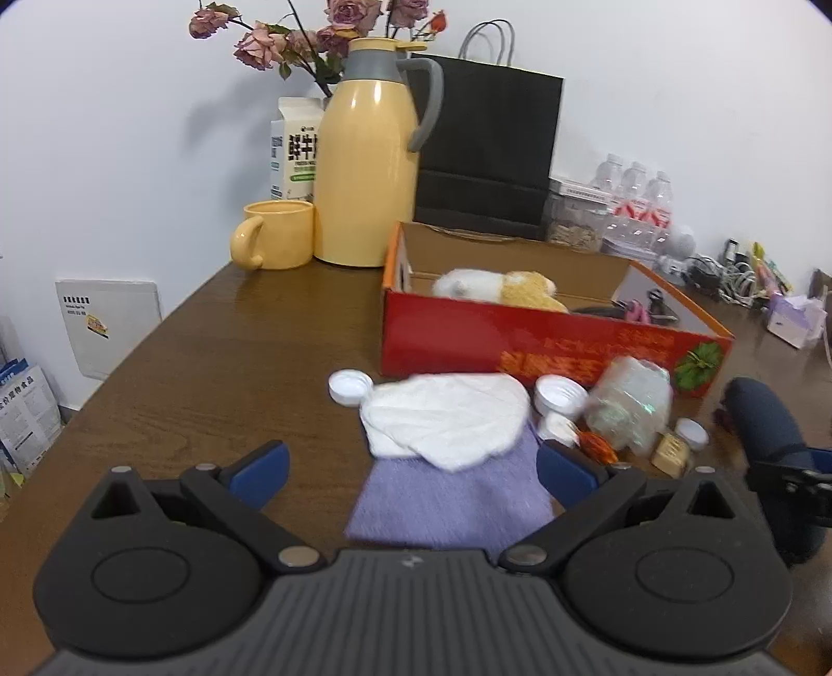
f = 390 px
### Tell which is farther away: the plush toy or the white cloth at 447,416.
The plush toy

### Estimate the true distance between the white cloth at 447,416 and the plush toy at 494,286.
0.165 m

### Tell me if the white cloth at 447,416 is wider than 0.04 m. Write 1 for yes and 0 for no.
1

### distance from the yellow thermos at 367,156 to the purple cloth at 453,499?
0.399 m

